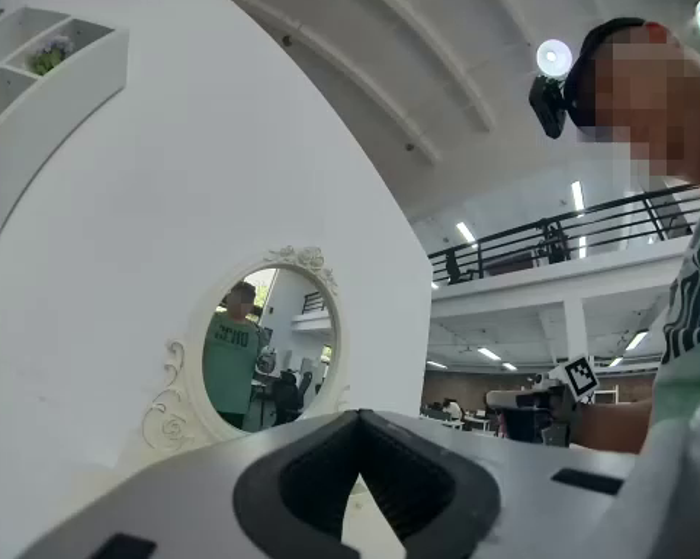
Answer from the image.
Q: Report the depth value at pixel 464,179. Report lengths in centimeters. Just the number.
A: 414.1
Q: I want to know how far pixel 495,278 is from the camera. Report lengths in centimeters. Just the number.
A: 270.7
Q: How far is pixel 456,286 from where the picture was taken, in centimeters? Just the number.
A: 311.6
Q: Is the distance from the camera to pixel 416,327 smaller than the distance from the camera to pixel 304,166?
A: No
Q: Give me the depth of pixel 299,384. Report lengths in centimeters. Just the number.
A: 70.5
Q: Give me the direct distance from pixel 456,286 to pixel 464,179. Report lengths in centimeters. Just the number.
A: 255.4
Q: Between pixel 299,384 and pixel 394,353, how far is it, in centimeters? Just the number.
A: 50.3
